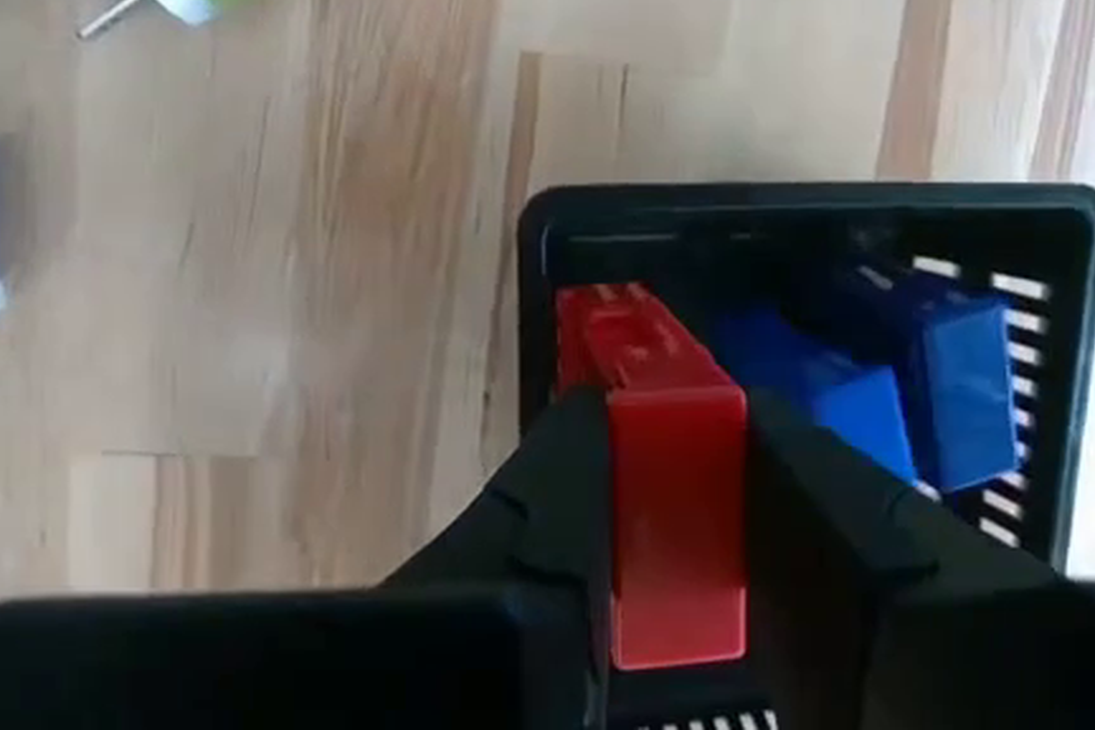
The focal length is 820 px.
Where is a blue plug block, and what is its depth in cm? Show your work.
Pixel: (776, 361)
Edges: (715, 319), (903, 429)
Apparent span = √((903 − 715)² + (429 − 319)²) = 218 px
True span ≈ 4.3 cm
Distance = focal length × true span ÷ apparent span = 820 × 4.3 ÷ 218 = 16.2 cm
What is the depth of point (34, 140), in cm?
16.3
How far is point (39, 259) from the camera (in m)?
0.168
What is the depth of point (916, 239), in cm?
17.0
